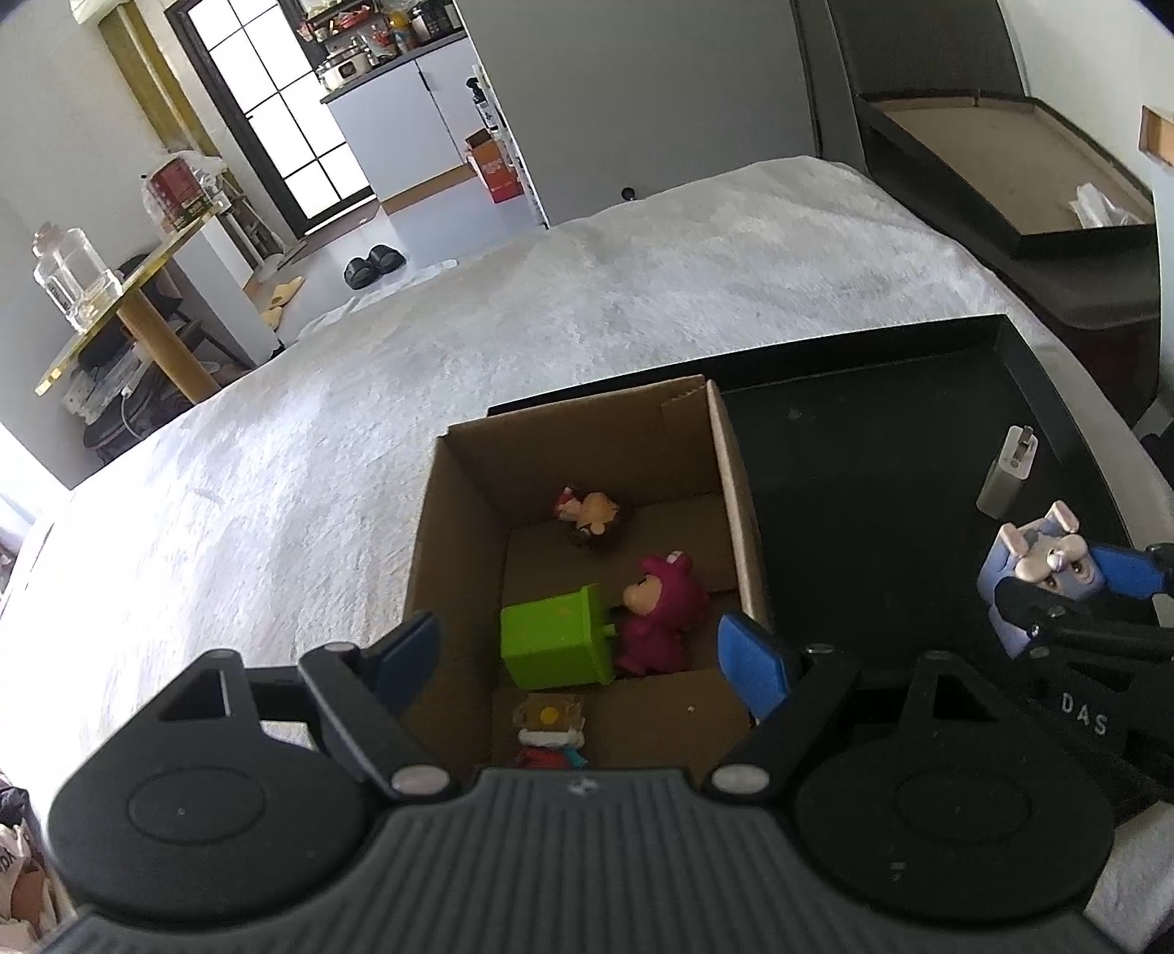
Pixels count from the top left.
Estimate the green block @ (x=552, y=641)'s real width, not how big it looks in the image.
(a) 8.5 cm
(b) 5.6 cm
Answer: b
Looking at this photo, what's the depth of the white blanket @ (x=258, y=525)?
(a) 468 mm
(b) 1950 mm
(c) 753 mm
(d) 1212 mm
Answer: a
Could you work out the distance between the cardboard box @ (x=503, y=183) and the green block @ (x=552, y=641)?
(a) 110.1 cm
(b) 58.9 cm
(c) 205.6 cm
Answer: c
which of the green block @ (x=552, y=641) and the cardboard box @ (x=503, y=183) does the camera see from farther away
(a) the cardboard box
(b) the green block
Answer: a
